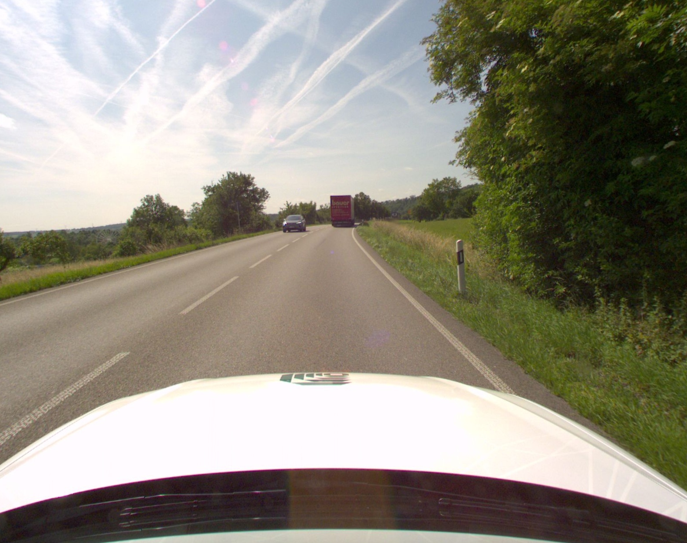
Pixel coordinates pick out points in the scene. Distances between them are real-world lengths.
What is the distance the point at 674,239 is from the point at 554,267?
103 inches

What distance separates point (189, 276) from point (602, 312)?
28.9 feet

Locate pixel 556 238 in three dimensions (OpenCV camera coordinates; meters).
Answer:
(3.68, -0.62, 7.73)

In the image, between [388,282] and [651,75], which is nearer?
[651,75]

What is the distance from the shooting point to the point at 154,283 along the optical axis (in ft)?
31.6

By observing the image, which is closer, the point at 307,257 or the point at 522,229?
the point at 522,229

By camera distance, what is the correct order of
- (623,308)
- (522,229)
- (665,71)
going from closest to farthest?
(665,71) → (623,308) → (522,229)

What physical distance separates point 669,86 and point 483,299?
3887mm

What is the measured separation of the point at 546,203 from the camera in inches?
304

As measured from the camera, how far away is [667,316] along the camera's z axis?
6.36 meters

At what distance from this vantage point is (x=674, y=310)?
571cm

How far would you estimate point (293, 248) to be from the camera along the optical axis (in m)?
19.3

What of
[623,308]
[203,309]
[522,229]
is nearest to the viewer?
[623,308]

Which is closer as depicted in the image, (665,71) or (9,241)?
(665,71)

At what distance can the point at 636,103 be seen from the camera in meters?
6.11

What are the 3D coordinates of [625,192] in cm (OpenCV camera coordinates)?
(421, -121, 663)

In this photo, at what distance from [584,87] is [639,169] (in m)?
1.55

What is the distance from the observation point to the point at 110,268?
41.0 feet

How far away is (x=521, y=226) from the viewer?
833 centimetres

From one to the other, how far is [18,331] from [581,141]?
9.27 m

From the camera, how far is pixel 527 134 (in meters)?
6.26

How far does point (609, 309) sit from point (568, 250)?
4.21 feet

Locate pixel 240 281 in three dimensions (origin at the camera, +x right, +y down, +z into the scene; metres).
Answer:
(-2.41, 0.20, 9.65)
